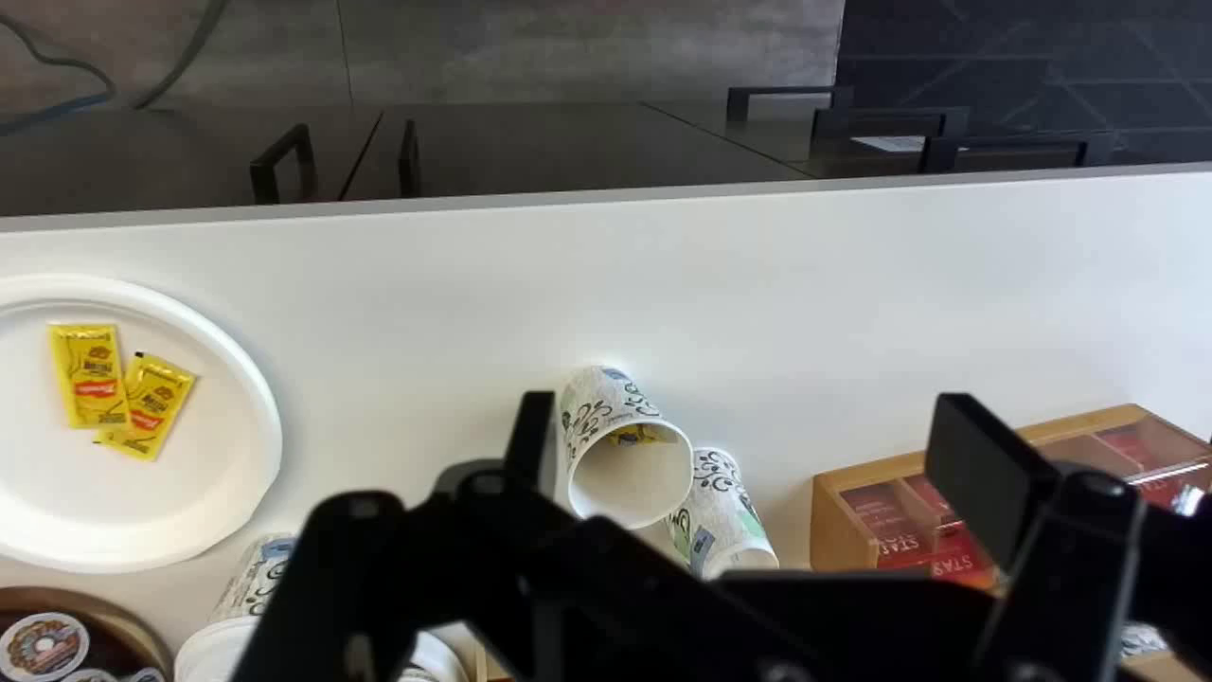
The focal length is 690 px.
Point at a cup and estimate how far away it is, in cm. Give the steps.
Position in the image: (717, 531)
Edge pixels: (670, 536), (751, 502)
Apparent size = sqrt((751 - 670)^2 + (536 - 502)^2) = 88 px
Real size: about 7.1 cm
Distance = focal length * real size / apparent size = 690 * 7.1 / 88 = 55.7 cm
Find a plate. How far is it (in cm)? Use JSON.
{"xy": [107, 512], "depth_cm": 50.1}
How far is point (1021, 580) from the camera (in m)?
0.086
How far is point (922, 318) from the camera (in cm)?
59.9
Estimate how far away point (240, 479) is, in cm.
50.2
